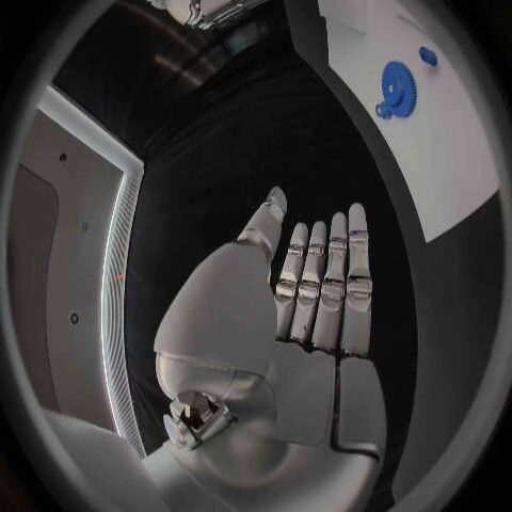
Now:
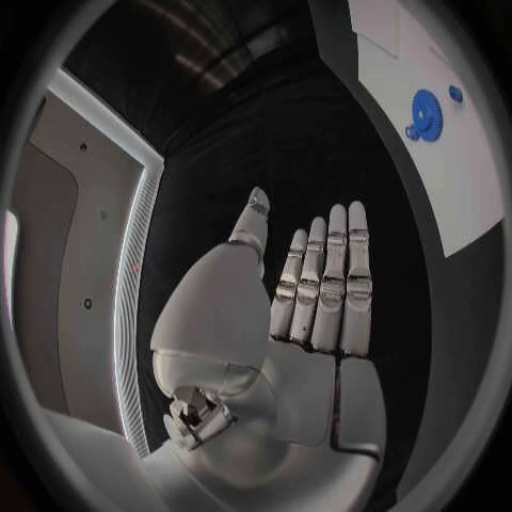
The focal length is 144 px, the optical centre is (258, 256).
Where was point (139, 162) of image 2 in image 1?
[118, 168]
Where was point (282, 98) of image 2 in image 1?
[260, 94]
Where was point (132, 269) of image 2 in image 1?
[116, 278]
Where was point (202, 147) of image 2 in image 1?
[181, 148]
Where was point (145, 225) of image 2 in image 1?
[127, 231]
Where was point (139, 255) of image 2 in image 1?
[122, 263]
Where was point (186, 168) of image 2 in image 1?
[165, 170]
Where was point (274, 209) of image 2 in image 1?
hidden
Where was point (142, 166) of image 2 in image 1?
[121, 172]
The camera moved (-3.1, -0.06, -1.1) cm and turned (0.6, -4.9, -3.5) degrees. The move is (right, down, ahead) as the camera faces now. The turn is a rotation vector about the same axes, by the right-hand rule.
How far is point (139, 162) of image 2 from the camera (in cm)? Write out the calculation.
Same point in image 1: (118, 168)
Lens distortion: too large to triangulate
Depth by eye ~ 110.8 cm
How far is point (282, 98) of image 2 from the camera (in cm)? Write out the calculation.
Same point in image 1: (260, 94)
Lens distortion: too large to triangulate
Depth by eye ~ 78.9 cm
